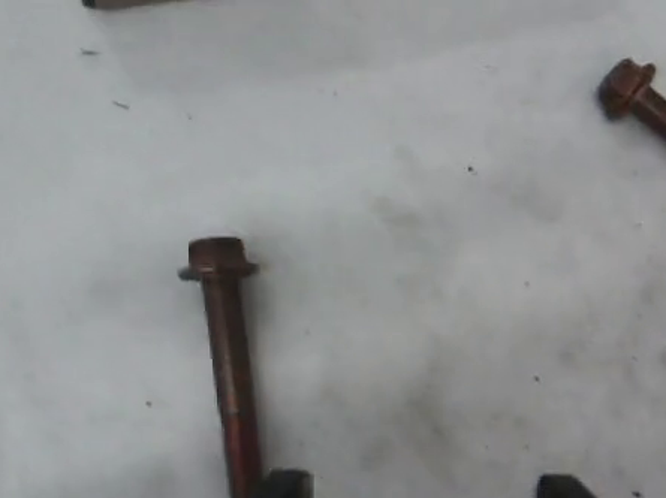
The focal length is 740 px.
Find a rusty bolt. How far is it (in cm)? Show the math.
Location: (225, 361)
Opposite edges: (211, 238), (263, 470)
Apparent span = √((263 − 211)² + (470 − 238)²) = 238 px
True span ≈ 6.2 cm
Depth = focal length × true span ÷ apparent span = 740 × 6.2 ÷ 238 = 19.3 cm
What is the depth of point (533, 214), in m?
0.222
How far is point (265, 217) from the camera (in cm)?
20.5
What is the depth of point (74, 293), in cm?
19.3
